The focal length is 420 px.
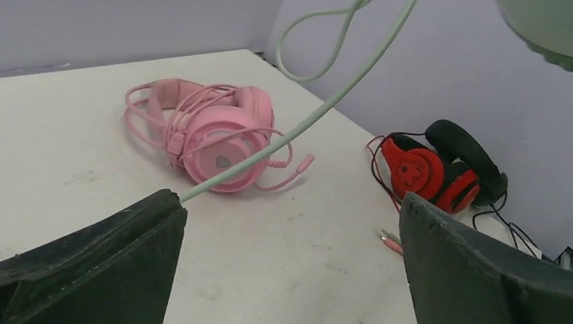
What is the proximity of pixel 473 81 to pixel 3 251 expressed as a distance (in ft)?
2.405

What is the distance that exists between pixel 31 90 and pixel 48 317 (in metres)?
0.560

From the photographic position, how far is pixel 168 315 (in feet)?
1.218

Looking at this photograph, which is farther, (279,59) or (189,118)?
(279,59)

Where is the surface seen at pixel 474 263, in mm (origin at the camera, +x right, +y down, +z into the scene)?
(37, 20, 82)

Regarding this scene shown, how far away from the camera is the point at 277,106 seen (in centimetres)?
75.8

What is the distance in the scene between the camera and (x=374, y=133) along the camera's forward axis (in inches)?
34.68

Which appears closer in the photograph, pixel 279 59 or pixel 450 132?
pixel 450 132

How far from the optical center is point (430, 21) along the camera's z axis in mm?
757

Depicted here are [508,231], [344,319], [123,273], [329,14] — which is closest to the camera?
[123,273]

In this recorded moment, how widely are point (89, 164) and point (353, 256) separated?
1.080 feet

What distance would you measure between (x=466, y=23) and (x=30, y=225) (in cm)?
71.8

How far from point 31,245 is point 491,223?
668mm

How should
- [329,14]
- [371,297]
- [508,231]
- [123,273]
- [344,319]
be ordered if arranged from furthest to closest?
[329,14], [508,231], [371,297], [344,319], [123,273]

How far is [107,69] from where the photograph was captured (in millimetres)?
643

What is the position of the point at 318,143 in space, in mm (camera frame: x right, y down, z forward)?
(56, -33, 711)

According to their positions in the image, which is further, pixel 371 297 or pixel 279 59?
pixel 279 59

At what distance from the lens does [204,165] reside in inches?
18.97

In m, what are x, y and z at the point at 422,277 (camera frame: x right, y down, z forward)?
(0.038, 0.033, 0.117)

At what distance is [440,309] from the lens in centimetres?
10.2

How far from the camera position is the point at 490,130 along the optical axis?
2.471 feet

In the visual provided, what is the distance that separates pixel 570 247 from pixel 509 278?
0.822 meters

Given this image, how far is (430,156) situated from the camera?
0.635 metres
